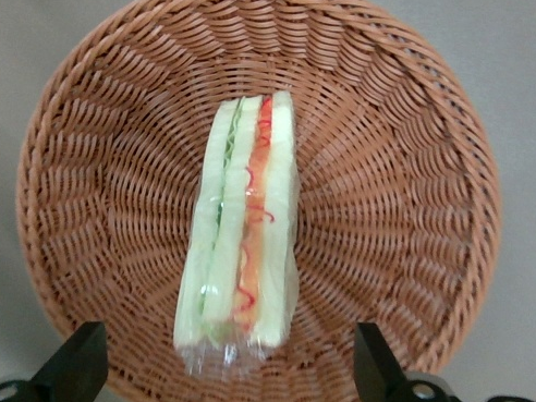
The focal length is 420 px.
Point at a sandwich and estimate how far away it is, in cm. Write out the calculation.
Pixel: (238, 226)
Edges: (191, 225), (295, 242)
Size in the image = sqrt((295 - 191)^2 + (242 - 225)^2) = 105 px
True size: about 5.4 cm
Depth = focal length * true size / size in the image = 420 * 5.4 / 105 = 21.6 cm
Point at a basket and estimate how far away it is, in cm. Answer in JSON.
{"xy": [110, 146], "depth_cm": 29.7}
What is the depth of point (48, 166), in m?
0.27
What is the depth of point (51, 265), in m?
0.28
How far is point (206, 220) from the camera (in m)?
0.22
